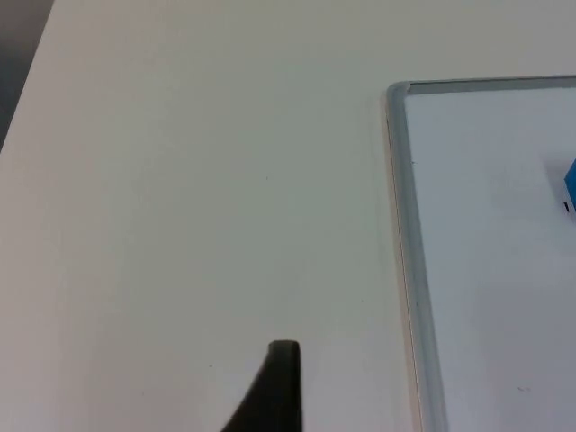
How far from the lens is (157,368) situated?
0.410 metres

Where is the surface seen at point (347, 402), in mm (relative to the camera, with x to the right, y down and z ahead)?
(40, 125, 390)

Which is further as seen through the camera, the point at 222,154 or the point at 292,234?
the point at 222,154

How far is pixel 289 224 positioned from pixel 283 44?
231mm

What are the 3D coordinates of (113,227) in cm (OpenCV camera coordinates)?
(-15.3, 0.1, 47.9)

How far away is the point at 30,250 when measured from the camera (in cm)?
47.0

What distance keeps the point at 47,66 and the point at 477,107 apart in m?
0.446

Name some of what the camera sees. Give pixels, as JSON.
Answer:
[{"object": "blue cube", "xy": [571, 184]}]

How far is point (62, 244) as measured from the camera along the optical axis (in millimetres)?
472

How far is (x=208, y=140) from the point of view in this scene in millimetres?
528

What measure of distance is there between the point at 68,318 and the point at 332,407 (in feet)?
0.706

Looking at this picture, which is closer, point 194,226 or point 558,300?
point 558,300

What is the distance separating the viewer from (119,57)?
0.597 meters

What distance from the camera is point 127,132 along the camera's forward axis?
0.538m

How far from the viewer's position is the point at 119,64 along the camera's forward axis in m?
0.590

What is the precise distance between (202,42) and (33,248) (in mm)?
285

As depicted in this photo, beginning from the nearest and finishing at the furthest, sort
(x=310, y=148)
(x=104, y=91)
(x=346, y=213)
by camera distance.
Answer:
(x=346, y=213)
(x=310, y=148)
(x=104, y=91)

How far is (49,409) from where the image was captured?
398 millimetres
